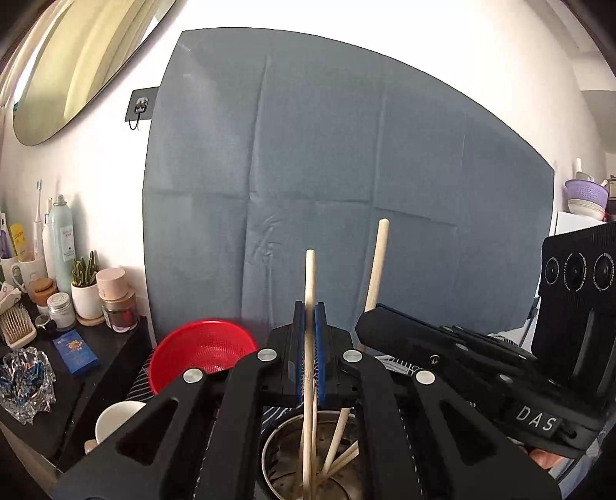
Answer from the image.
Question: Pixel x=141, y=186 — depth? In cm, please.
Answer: It's 30.8 centimeters away.

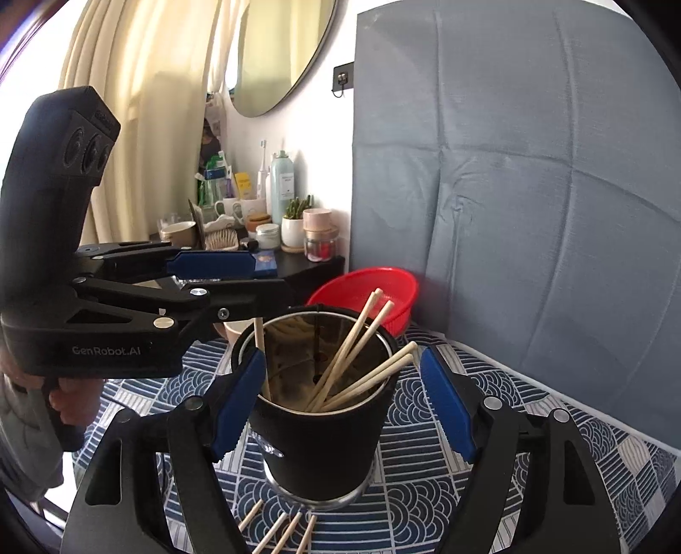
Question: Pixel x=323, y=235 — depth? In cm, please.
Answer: It's 51.1 centimeters away.

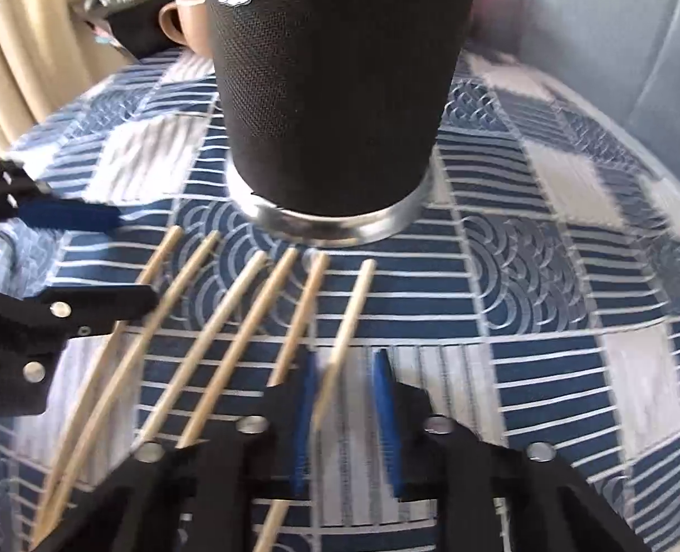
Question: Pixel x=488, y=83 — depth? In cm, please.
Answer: It's 25.4 centimeters away.

